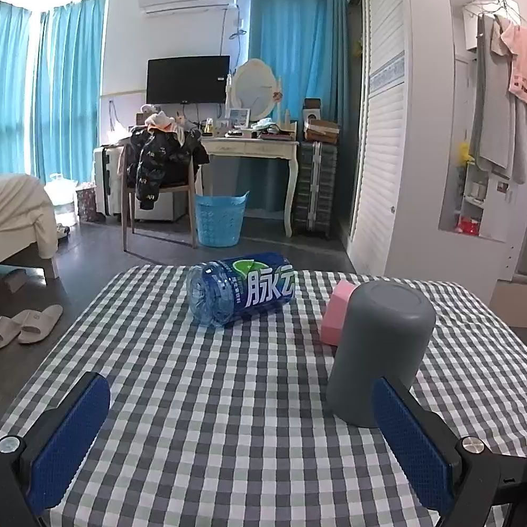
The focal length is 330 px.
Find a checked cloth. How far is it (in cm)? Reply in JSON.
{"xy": [220, 487], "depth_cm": 18.3}
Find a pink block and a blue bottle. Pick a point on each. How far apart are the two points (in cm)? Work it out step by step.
Pink block: pixel (335, 312), depth ≈ 30.8 cm
Blue bottle: pixel (226, 291), depth ≈ 32.9 cm
Difference in the image plane ≈ 10.9 cm
Depth difference = 32.9 − 30.8 = 2.1 cm
Distance = √(difference in the image plane² + depth difference²) = √(10.9² + 2.1²) = 11.1 cm
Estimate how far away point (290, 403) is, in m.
0.26
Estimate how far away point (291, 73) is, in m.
2.26
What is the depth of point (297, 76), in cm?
226.4
